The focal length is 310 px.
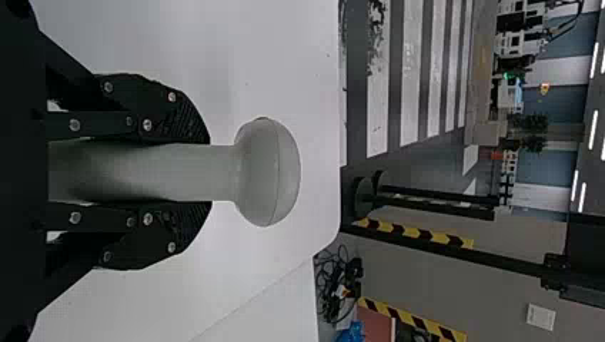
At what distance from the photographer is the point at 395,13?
259.1cm

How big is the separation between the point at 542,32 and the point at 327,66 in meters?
9.807

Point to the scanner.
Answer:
(267,173)

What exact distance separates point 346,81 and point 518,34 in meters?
7.486

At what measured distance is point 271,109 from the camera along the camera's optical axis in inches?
15.58

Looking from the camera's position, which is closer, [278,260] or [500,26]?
[278,260]

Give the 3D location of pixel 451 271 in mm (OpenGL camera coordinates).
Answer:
(939, -665, -2008)

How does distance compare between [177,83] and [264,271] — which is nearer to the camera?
[177,83]

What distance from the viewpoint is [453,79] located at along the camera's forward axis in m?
4.535

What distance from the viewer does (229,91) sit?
33.9 centimetres

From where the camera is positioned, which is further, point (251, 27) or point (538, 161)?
point (538, 161)

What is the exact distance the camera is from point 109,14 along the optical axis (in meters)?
0.239

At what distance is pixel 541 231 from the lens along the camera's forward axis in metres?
2.099

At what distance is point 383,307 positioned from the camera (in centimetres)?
231.8

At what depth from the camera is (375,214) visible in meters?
2.463

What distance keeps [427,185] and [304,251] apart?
3.829 m

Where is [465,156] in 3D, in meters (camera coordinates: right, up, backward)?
(3.151, 0.272, -6.140)

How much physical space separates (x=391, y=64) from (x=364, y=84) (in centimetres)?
55.4
